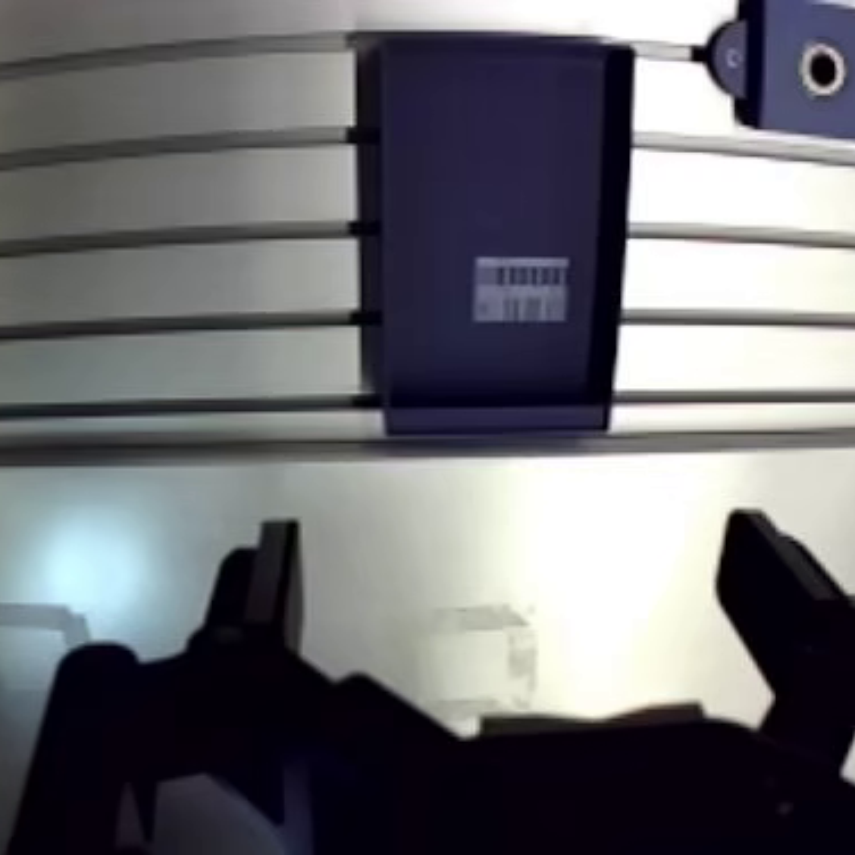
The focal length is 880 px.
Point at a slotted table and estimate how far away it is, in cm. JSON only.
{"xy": [85, 274], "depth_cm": 46.1}
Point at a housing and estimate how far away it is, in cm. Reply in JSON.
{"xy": [799, 71], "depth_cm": 38.6}
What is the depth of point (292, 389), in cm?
49.1
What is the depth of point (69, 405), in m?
0.498
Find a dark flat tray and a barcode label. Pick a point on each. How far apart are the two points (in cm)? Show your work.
Dark flat tray: pixel (449, 180), depth ≈ 43.4 cm
Barcode label: pixel (521, 287), depth ≈ 45.9 cm
Difference in the image plane ≈ 6.6 cm
Depth difference = 45.9 - 43.4 = 2.5 cm
Distance = √(difference in the image plane² + depth difference²) = √(6.6² + 2.5²) = 7.1 cm
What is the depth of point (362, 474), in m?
0.504
